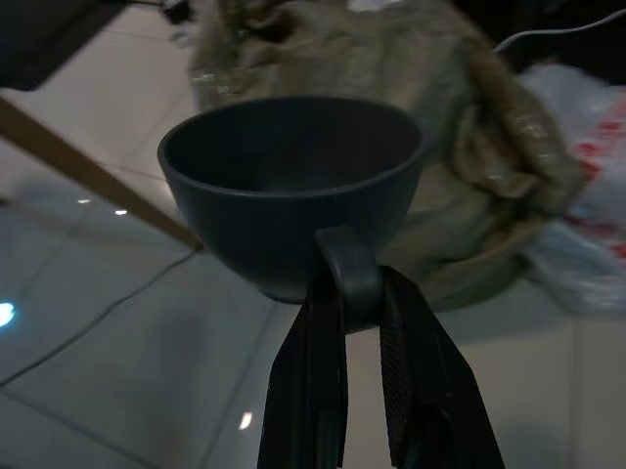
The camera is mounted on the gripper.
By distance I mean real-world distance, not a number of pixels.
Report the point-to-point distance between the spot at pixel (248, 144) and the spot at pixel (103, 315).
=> Around 862 mm, point to point.
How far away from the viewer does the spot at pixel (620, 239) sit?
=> About 648 mm from the camera.
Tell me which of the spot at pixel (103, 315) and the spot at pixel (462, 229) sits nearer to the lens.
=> Looks like the spot at pixel (462, 229).
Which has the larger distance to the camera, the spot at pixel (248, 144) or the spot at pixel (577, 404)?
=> the spot at pixel (577, 404)
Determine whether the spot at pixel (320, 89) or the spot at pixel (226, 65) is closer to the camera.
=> Pretty sure it's the spot at pixel (320, 89).
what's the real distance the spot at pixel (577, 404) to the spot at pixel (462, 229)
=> approx 399 mm
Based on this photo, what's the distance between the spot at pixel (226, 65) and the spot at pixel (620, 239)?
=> Roughly 690 mm.
